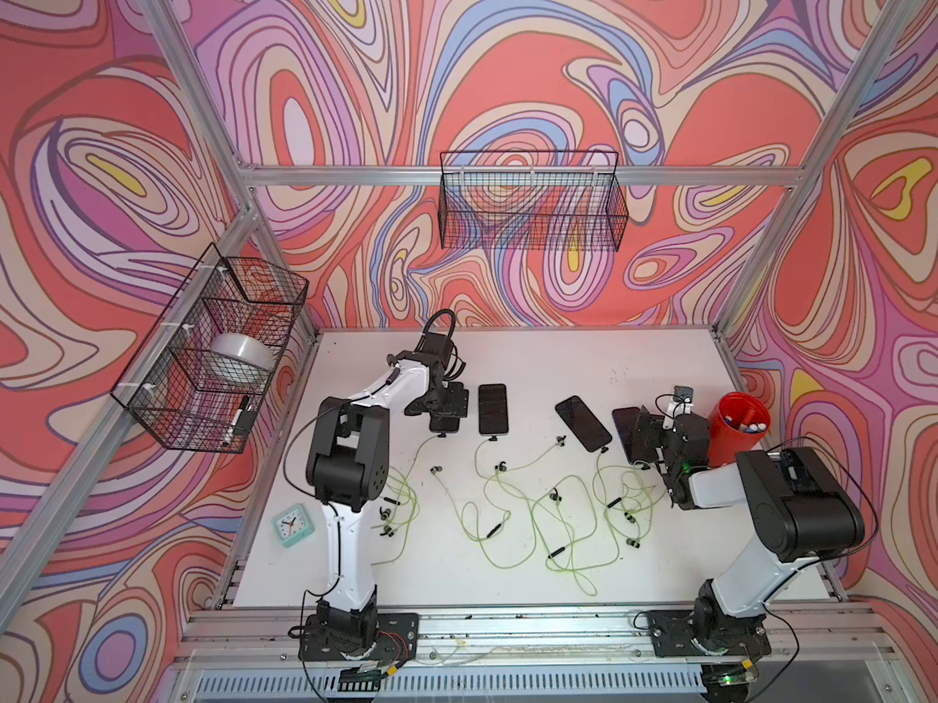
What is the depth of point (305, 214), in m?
0.990
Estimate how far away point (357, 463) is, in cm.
54.9
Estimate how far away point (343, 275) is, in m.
1.126
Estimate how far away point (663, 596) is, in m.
0.803
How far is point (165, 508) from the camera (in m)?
0.728
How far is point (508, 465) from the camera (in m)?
0.962
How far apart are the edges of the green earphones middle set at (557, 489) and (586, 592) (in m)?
0.199
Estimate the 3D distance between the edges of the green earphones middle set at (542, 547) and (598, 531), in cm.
12.1
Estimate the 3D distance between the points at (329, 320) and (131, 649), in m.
0.820
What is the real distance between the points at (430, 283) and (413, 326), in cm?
15.5
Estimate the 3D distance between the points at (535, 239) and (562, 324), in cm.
29.1
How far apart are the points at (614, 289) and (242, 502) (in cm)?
104.5
